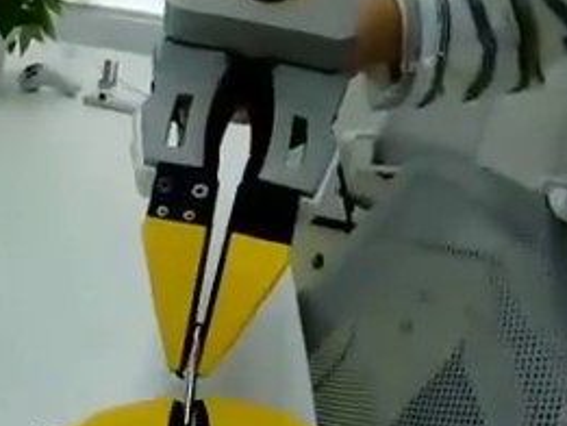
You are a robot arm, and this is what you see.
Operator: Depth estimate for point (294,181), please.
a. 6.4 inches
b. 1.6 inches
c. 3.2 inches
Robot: a
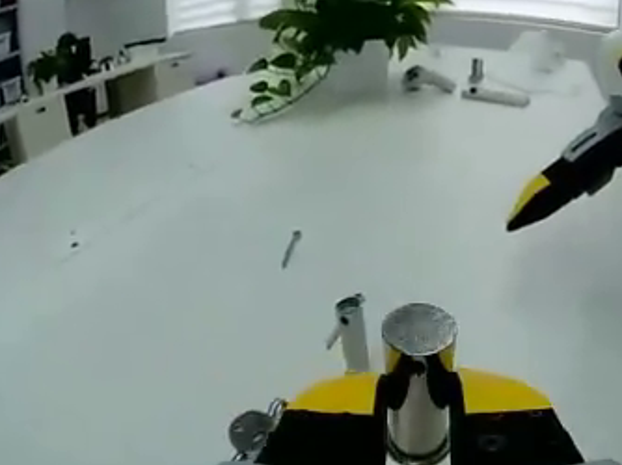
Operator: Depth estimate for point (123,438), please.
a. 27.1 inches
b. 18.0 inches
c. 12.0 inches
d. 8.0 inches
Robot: d
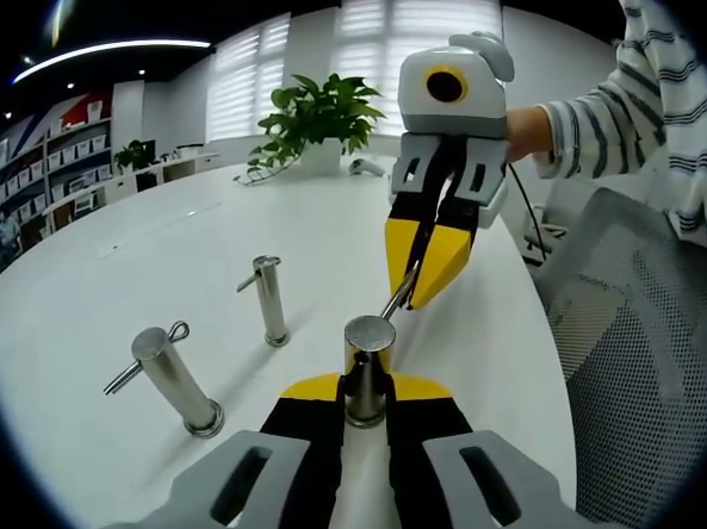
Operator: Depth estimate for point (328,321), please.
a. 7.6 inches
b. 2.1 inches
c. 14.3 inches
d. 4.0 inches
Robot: a
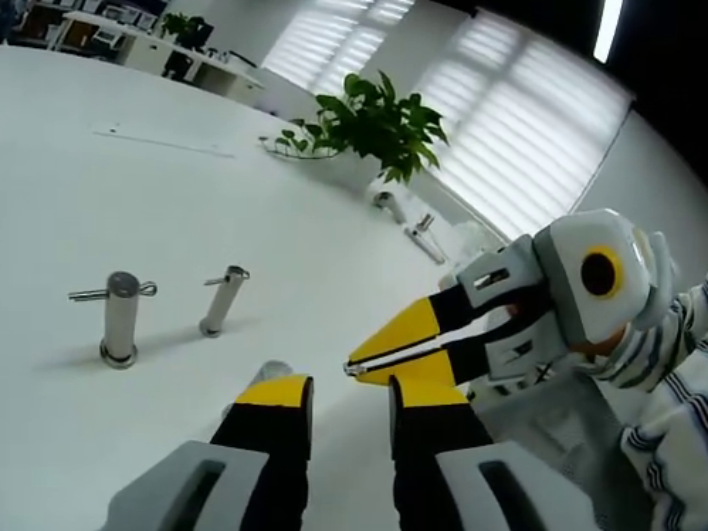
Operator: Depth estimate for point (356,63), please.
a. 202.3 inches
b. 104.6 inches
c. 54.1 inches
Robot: b
